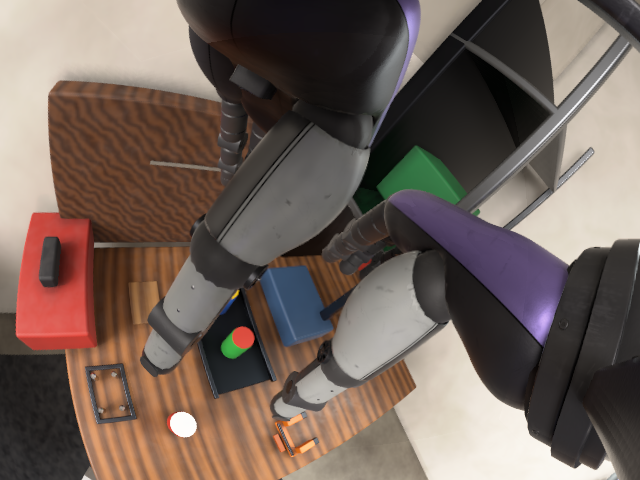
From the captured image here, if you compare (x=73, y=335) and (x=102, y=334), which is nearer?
(x=73, y=335)

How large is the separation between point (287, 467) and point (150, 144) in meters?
0.97

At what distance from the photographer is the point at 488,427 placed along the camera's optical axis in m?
1.26

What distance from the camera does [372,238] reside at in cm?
25.2

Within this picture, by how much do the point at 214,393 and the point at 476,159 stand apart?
139.7 centimetres

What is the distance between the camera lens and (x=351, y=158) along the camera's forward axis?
0.11 meters

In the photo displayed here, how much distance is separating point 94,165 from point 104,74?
222mm

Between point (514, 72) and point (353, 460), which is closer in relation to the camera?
point (514, 72)

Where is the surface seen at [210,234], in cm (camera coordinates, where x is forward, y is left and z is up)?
(11.2, 4.9, 0.2)

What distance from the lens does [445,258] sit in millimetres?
115

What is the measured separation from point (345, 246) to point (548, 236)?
1.52m

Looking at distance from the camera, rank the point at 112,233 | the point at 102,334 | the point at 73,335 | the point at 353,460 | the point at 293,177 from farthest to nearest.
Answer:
the point at 353,460 → the point at 112,233 → the point at 102,334 → the point at 73,335 → the point at 293,177

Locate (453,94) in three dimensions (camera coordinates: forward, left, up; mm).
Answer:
(649, -406, 442)

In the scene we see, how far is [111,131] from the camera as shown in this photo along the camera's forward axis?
0.43 metres

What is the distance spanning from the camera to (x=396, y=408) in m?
1.86

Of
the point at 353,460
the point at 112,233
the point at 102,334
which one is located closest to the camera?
the point at 102,334

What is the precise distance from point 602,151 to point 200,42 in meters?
1.83

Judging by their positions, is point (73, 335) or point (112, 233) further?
point (112, 233)

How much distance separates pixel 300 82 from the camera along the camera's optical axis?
3.08 inches

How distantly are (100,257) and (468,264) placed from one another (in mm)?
949

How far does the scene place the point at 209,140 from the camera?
58.9 centimetres

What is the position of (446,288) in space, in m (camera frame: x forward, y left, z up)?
(0.108, -0.057, -0.022)

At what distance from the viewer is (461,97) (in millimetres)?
671
